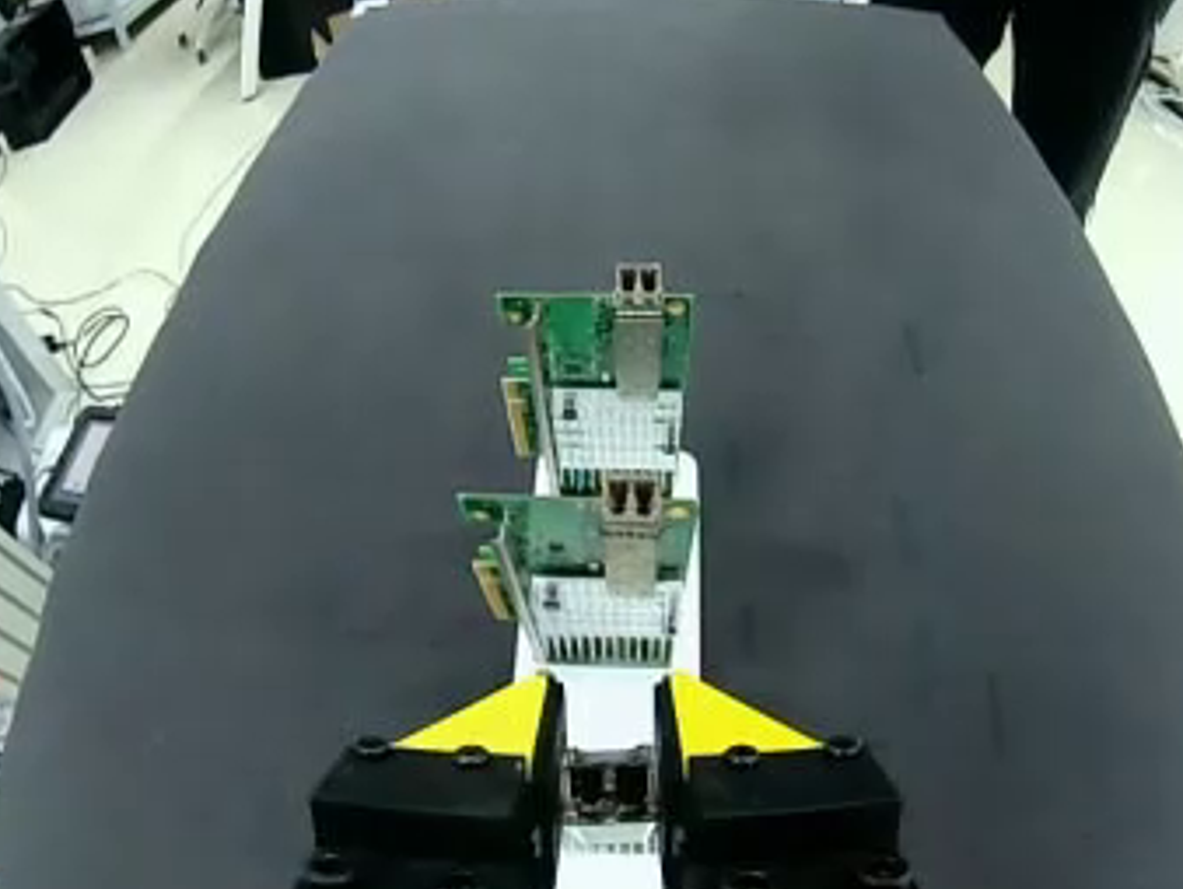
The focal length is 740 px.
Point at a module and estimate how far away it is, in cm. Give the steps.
Pixel: (593, 393)
Opposite edges: (502, 382), (687, 374)
Span in pixels = √((687 - 502)² + (382 - 374)²) = 185 px
Physical span ≈ 6.8 cm
Distance from the camera = focal length · physical span / span in pixels = 740 · 6.8 / 185 = 27.2 cm
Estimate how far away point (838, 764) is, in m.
0.083
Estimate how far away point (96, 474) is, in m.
0.373
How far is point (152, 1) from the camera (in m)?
2.633
